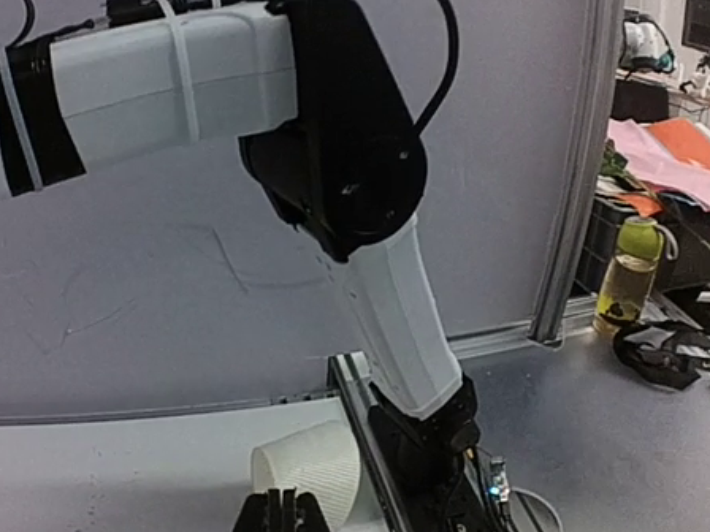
[request] In terms of distance to the camera, which is greater: point [626, 209] or point [560, 241]?
[reply] Point [626, 209] lies farther out.
[request] Using depth, how far is point [626, 209] from point [577, 448]?
[reply] Close to 44.3 centimetres.
[request] Does point [593, 98] appear deeper in the image than point [83, 121]?
[reply] Yes
[request] Tell me the distance from the viewpoint to point [577, 448].
[reply] Roughly 55.7 centimetres.
[request] I'd like the distance from the camera to point [290, 357].
[reply] About 63.9 centimetres.
[request] Please tell me the depth of point [208, 382] as seen from the camera.
[reply] Depth: 62.0 centimetres.
[request] What is the distance between point [208, 382] and point [560, 241], measured point to point?
[reply] roughly 47.8 centimetres
